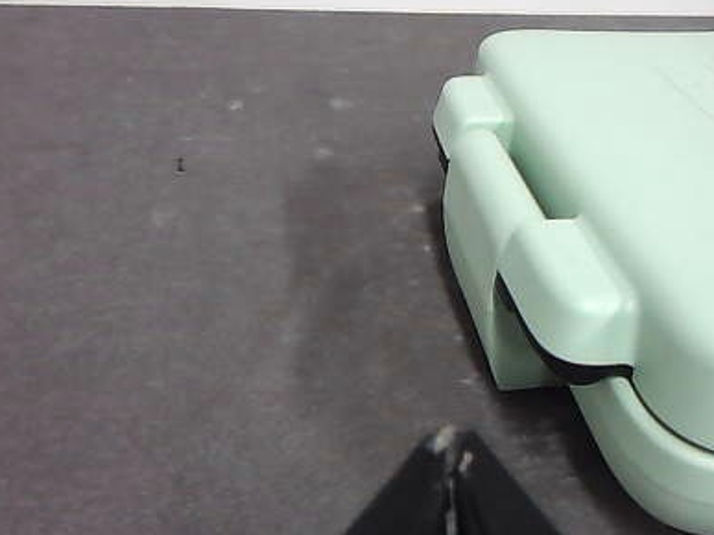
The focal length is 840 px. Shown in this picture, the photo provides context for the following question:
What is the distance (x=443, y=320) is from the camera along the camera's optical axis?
34.6 centimetres

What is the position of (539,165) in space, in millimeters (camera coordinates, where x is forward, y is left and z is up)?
(298, -66, 37)

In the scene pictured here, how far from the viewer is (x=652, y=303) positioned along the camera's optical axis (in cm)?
22.1

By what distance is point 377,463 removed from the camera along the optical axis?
0.921 ft

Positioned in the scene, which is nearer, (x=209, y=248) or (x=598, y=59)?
(x=598, y=59)

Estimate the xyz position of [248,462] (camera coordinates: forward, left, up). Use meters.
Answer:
(0.281, 0.035, -0.064)

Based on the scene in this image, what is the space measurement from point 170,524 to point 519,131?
0.187 m

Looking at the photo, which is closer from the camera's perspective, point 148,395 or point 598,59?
point 148,395

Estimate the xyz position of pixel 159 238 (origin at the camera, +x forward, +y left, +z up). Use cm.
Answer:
(39.4, 8.9, 1.3)

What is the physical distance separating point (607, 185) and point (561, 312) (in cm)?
5.8

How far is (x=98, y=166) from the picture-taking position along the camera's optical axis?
449 millimetres

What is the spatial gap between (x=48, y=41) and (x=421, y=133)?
11.10 inches

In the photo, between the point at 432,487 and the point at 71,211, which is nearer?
the point at 432,487

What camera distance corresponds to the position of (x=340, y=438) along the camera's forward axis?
0.290 meters

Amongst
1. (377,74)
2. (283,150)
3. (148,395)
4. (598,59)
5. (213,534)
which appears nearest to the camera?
(213,534)

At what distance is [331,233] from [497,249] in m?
0.139

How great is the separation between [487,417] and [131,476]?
120 mm

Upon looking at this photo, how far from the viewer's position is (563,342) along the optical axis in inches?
9.10

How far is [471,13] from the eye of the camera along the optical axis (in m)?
0.700

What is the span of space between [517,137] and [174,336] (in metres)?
0.154

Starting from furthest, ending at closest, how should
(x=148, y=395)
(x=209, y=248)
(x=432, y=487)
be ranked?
(x=209, y=248)
(x=148, y=395)
(x=432, y=487)

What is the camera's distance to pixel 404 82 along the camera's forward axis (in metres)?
0.565

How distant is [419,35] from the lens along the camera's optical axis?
64.9cm
